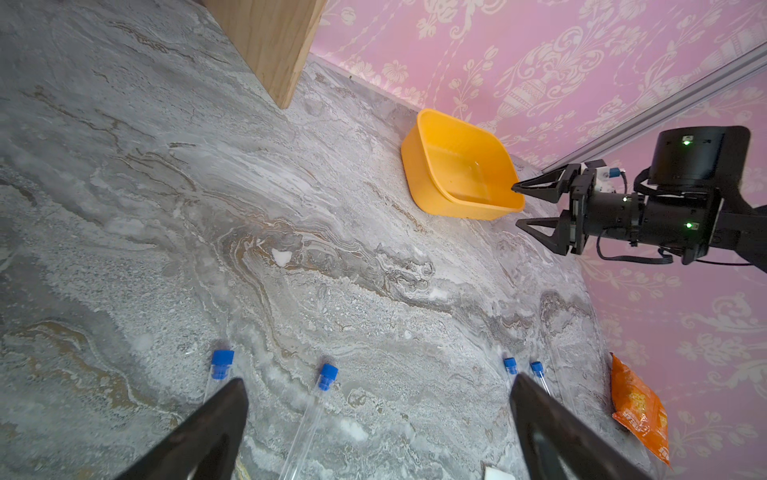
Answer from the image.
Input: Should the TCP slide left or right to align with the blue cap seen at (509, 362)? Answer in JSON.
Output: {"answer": "right"}
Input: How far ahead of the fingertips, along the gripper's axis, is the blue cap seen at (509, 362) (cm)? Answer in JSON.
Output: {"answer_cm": 22.0}
